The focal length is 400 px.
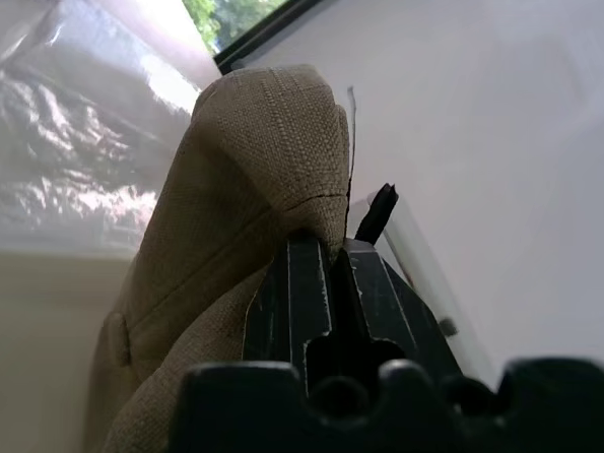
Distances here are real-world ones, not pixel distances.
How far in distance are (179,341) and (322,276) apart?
0.05 metres

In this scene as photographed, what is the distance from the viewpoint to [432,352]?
0.06m

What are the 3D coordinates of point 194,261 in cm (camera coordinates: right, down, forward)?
(-3.4, 1.1, 12.6)

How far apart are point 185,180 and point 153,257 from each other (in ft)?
0.12

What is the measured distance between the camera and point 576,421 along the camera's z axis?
4.9 centimetres

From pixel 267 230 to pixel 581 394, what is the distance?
0.245 feet

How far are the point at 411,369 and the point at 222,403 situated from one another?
0.094 ft

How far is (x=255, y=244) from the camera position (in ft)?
0.37

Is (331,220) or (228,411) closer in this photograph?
(228,411)

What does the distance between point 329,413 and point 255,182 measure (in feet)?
0.19

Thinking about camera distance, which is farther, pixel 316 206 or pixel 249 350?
pixel 316 206

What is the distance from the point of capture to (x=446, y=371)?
0.209ft

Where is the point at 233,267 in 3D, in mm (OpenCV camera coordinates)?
(-20, 12, 119)

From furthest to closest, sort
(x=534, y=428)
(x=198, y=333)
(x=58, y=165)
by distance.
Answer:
(x=58, y=165) > (x=198, y=333) > (x=534, y=428)

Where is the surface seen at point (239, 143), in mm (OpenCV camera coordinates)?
(-15, -20, 98)

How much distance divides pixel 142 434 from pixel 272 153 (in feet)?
0.23

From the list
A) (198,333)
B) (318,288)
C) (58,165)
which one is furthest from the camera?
(58,165)

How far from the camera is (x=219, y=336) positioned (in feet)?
0.32

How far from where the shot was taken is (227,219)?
0.11m

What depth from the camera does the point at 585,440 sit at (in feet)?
0.15

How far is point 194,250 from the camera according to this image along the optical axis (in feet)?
0.41

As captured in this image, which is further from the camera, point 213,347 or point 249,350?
point 213,347

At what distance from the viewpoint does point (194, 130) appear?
0.11m
